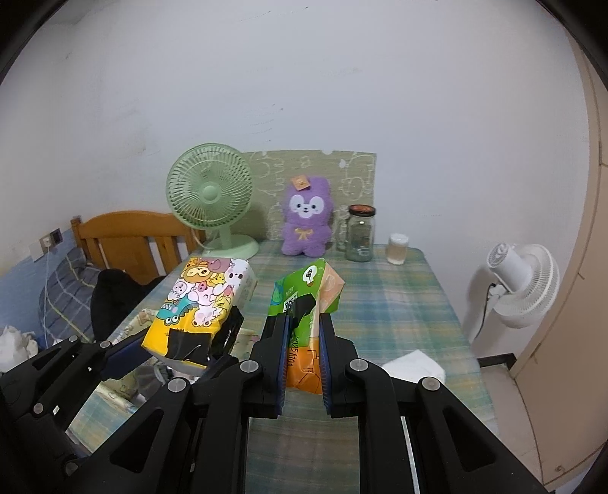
If the two objects were slid sideways until they lined up along the camera's line of sight, which would block the other from view, the green pack near (304, 304) or the jar near (360, 234)?
Options: the jar | the green pack
-> the green pack
Consider two claims. First: the green pack near (304, 304) is farther from the lens than the jar near (360, 234). Second: the jar near (360, 234) is farther from the lens than the green pack near (304, 304). Which one is correct, the first claim or the second claim?
Options: the first claim | the second claim
-> the second claim
